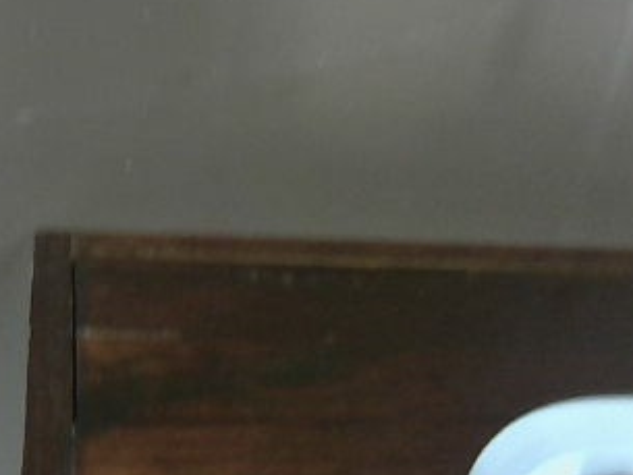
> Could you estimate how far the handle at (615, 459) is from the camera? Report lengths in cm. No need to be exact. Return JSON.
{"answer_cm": 21}
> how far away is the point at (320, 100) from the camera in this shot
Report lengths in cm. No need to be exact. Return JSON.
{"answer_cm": 30}
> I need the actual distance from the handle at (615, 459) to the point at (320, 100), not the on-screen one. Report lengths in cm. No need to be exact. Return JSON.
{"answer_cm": 14}
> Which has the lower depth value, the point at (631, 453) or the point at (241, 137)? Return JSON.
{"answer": "point at (631, 453)"}
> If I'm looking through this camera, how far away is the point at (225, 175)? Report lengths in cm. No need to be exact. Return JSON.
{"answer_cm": 31}
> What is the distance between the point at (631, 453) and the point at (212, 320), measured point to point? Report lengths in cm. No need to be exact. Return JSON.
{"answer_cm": 12}
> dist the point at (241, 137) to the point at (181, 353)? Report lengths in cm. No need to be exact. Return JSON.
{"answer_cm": 7}
